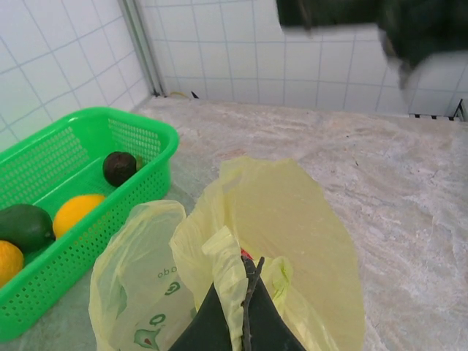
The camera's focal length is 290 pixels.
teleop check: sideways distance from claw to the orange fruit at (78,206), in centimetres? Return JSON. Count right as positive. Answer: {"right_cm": -21.6}
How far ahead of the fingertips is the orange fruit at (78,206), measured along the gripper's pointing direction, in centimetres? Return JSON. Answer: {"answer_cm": 25.9}
